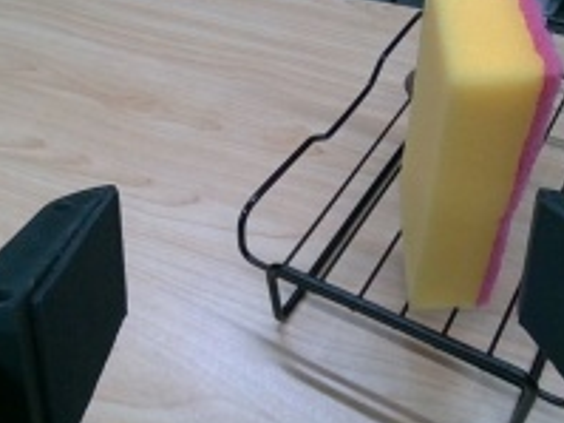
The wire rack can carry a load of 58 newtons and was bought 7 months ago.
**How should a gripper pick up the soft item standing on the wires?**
Grip it gently by its opposite sides and lift it straight up so it clears the wires.

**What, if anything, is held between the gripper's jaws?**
Nothing, it looks empty

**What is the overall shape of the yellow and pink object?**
A rectangular block

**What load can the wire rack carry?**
58 newtons

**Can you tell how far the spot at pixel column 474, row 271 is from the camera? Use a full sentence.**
The spot at pixel column 474, row 271 lies at roughly 22.1 cm from the camera.

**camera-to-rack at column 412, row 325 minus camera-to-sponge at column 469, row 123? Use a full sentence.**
The offset in depth of the rack at column 412, row 325 relative to the sponge at column 469, row 123 is 5.0 cm.

